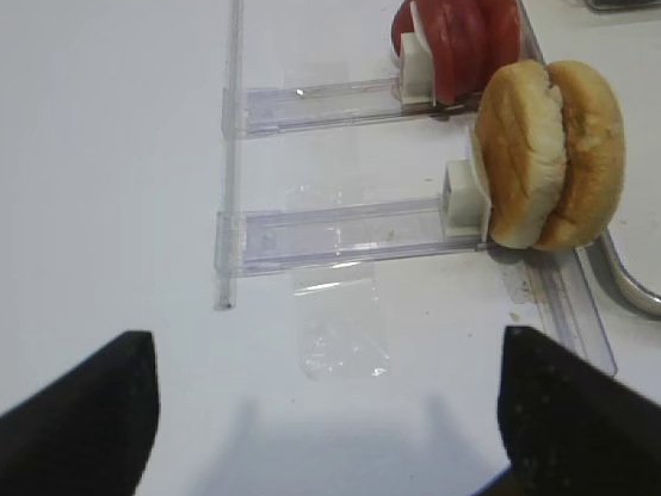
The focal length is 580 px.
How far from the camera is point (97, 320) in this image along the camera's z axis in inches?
12.32

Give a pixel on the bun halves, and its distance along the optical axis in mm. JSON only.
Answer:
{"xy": [551, 155], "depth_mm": 244}

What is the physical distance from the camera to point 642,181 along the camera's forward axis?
1.073 feet

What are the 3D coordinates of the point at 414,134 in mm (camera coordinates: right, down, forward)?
(52, -71, 363)

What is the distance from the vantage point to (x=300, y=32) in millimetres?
424

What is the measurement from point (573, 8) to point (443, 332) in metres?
0.263

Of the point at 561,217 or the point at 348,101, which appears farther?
the point at 348,101

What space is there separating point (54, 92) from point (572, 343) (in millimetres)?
371

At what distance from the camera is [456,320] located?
0.296 metres

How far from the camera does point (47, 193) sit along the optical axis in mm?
363

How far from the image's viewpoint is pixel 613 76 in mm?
370

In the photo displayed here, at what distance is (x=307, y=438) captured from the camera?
27.1 cm

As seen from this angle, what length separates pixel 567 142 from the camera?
250mm

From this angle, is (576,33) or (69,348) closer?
(69,348)

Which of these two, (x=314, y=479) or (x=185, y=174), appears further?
(x=185, y=174)

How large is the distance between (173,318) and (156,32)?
0.243 m

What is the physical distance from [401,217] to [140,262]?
0.150 metres

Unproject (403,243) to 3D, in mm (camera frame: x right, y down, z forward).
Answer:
(40, -2, 322)
